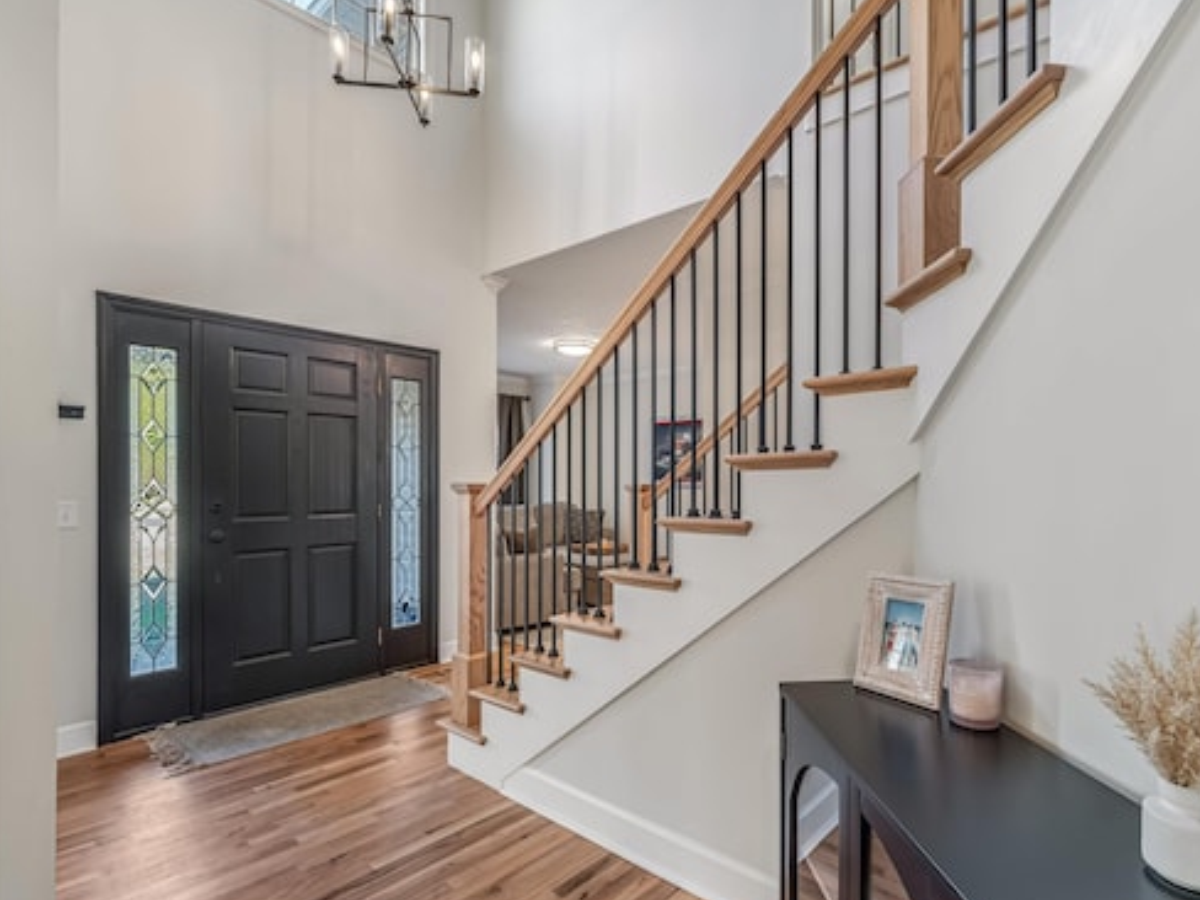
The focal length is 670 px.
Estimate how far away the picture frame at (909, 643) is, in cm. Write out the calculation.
Opposite edges: (911, 576), (895, 699)
Actual size ≈ 25.6 cm
Apparent size = √((911 − 895)² + (699 − 576)²) = 124 px
Depth = focal length × actual size ÷ apparent size = 670 × 25.6 ÷ 124 = 138.3 cm
